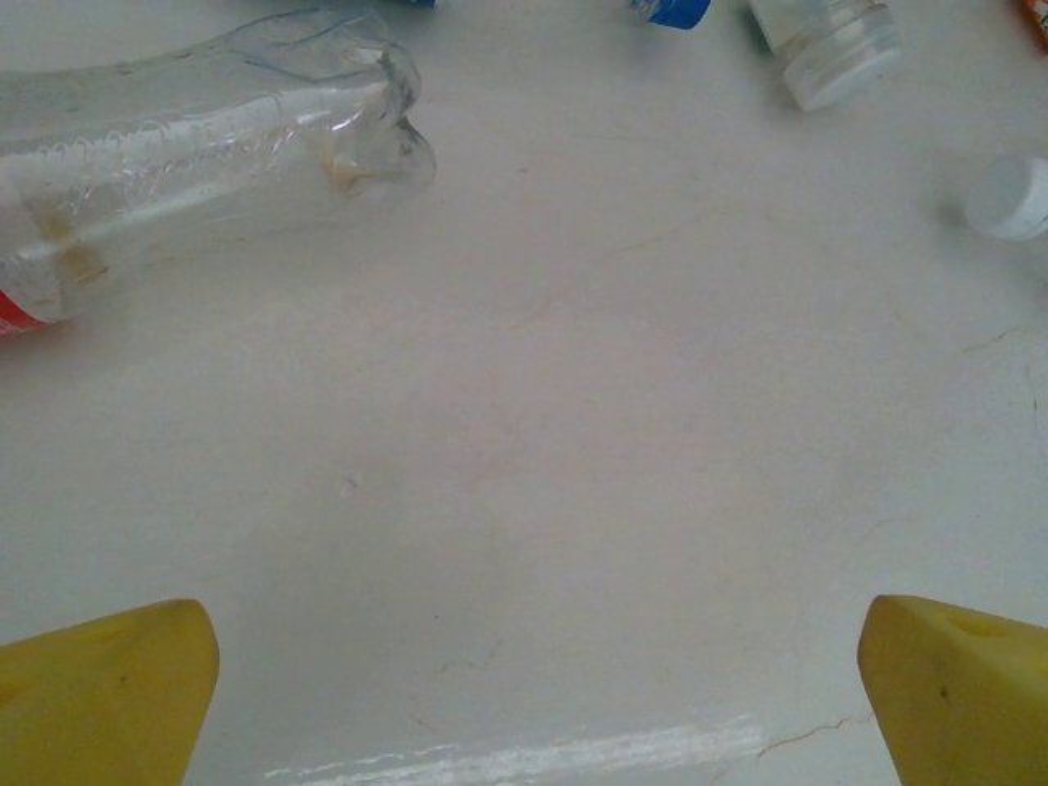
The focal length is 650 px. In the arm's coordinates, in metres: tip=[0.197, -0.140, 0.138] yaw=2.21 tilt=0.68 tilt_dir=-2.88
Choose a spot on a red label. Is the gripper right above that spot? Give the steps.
Red label: pixel (15, 315)
Spot straight below the gripper: (428, 564)
Offset right in the image ~ -0.109 m
Offset up in the image ~ 0.068 m
Image right, in the arm's axes = (cos(yaw), sin(yaw)) = (cos(2.21), sin(2.21)) = (-0.597, 0.803)
Image up, in the arm's axes = (-sin(yaw), cos(yaw)) = (-0.803, -0.597)
Move = offset right * image right + offset up * image up = -0.109 * (-0.597, 0.803) + 0.068 * (-0.803, -0.597) = (0.010, -0.128) m
Goal = tip + move = (0.197, -0.140) + (0.010, -0.128) = (0.207, -0.268) m
Distance to move = sqrt(0.010**2 + (-0.128)**2) = 0.128 m
Lined up (within 0.02 m)? 0.128 >= 0.02, so no
